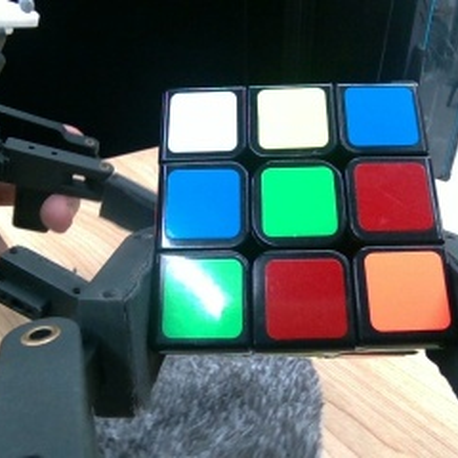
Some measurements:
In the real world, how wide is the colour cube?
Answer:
6 cm
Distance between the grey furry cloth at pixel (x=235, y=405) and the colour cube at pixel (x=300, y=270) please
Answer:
11 cm
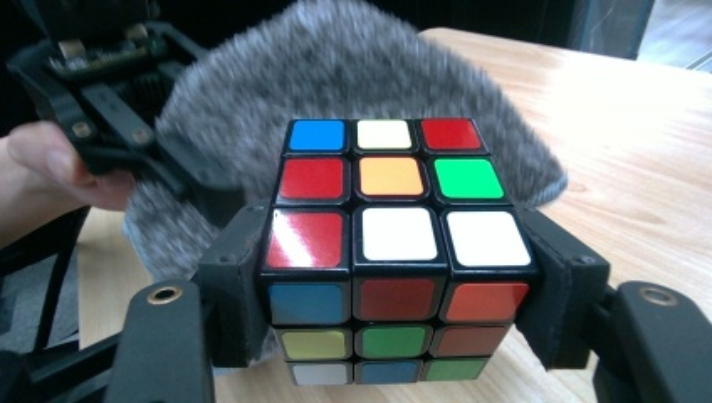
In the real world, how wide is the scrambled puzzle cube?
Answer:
6 cm
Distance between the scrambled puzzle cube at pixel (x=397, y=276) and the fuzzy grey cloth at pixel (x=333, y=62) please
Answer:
8 cm
